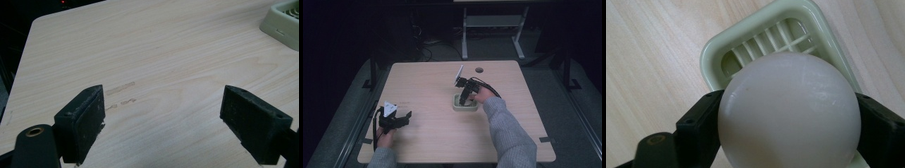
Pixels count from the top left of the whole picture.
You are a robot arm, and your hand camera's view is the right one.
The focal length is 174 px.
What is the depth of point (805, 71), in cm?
7.2
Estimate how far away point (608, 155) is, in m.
0.163
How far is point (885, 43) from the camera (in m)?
0.130
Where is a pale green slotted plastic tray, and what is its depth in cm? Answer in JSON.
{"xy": [718, 52], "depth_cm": 11.0}
